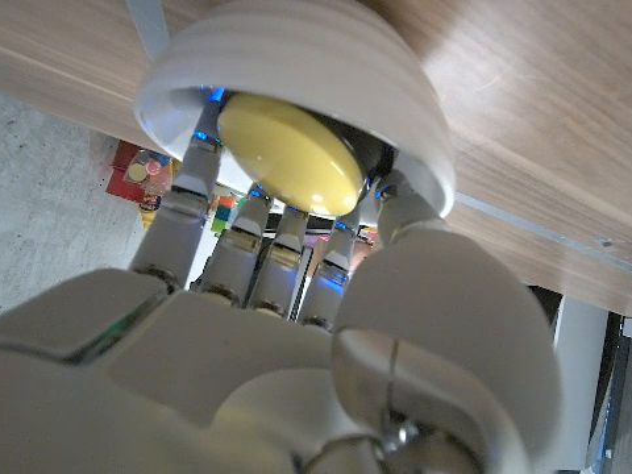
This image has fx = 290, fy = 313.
- Using depth, how far is pixel (569, 323) from pixel (618, 204)? (Unit: centimeters) Just the number.
= 201.3
- What's the z-distance of pixel (481, 166) from the camera? (Unit: centimeters) Just the number.
= 21.3
- Find the distance between pixel (582, 294) and the camera. (Unit: centimeters) Just the number.
= 60.4
- Pick the farther one: pixel (119, 44) or pixel (556, 108).
= pixel (119, 44)
- Which is further off, pixel (569, 323) or pixel (124, 44)?
= pixel (569, 323)
- What's the straight distance from pixel (119, 44) over to pixel (556, 108)? (Unit: centimeters) Just the number.
= 25.5
- Is pixel (618, 204) nearer than 40 centimeters to the camera or not?
= yes
- How far apart, point to point, are pixel (124, 44) and pixel (481, 166)? (Unit: centimeters) Just the number.
= 25.3
